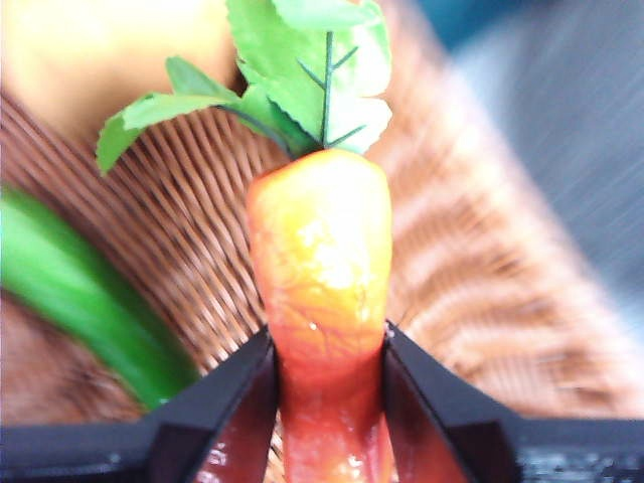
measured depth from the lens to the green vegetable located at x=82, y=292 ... 16.2 centimetres.
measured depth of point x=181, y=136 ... 19.8 centimetres.
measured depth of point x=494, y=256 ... 16.4 centimetres.
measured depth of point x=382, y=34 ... 11.6 centimetres.
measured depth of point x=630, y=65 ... 23.2 centimetres.
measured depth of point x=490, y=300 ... 17.6 centimetres.
